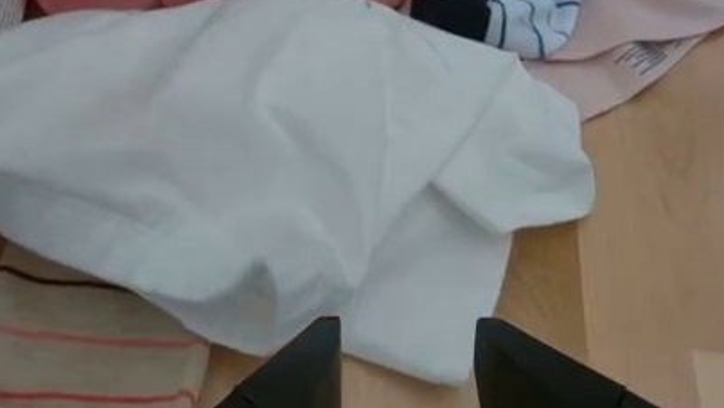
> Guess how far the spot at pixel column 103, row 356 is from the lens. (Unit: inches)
The spot at pixel column 103, row 356 sits about 7.1 in away.
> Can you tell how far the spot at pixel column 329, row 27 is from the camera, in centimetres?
It's 23.0 cm away.
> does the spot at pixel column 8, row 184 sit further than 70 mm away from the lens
Yes.
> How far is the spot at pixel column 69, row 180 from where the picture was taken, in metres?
Looks like 0.172 m.
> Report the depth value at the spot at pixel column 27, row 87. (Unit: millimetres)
Around 183 mm.
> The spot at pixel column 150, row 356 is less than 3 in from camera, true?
No.
